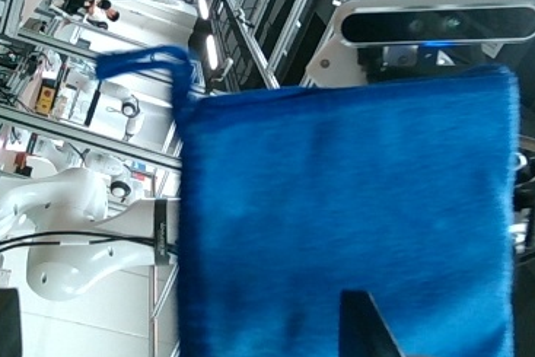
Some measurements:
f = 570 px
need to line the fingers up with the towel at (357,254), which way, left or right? right
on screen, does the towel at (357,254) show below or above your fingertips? above
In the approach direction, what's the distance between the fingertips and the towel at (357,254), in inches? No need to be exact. 1in
